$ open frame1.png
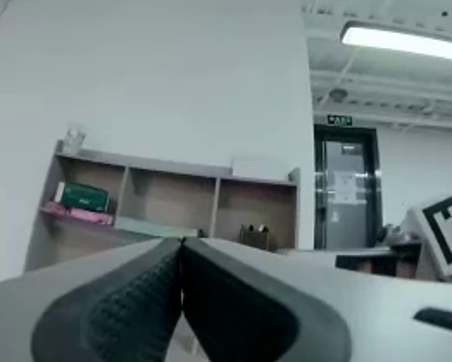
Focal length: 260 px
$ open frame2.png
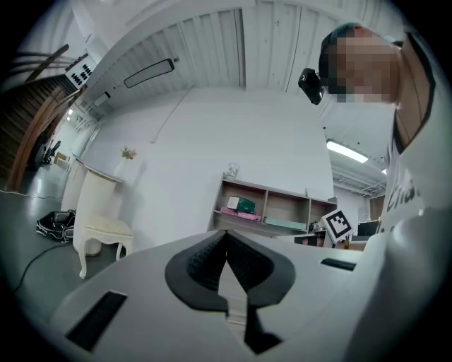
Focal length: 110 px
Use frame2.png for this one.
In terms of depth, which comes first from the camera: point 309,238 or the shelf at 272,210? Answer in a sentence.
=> Between the shelf at 272,210 and point 309,238, the nearer to the camera turns out to be point 309,238.
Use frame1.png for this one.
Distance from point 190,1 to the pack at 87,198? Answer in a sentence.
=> In the real scene, the pack at 87,198 and point 190,1 are separated by 43.7 inches, point to point.
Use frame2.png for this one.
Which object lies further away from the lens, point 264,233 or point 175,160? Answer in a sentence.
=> Of point 264,233 and point 175,160, the more remote from the camera is point 175,160.
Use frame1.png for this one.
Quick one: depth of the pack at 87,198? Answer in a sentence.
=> By my estimate, the pack at 87,198 is 31.0 inches from the camera.
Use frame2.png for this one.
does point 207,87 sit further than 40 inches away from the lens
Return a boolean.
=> true
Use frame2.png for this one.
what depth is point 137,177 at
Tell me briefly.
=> The camera depth at point 137,177 is 38.8 inches.
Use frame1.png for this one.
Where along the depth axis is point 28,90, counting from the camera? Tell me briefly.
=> The range from the camera to point 28,90 is 40.6 inches.
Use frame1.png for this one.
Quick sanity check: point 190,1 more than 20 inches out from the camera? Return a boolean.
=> true
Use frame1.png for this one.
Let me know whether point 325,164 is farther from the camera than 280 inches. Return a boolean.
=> false
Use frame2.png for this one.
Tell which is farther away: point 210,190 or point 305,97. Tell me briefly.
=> For point 210,190 versus point 305,97, the deeper object is point 305,97.
